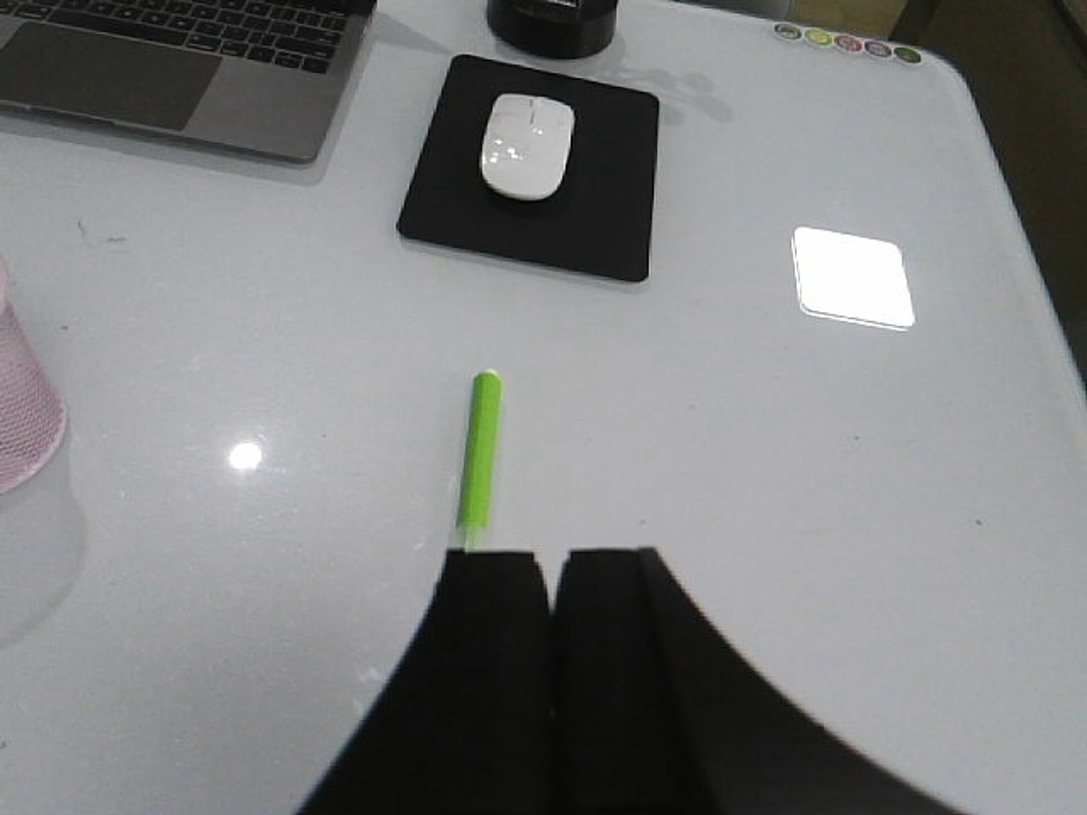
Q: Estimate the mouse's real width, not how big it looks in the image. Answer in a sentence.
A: It's about 5.8 cm across.
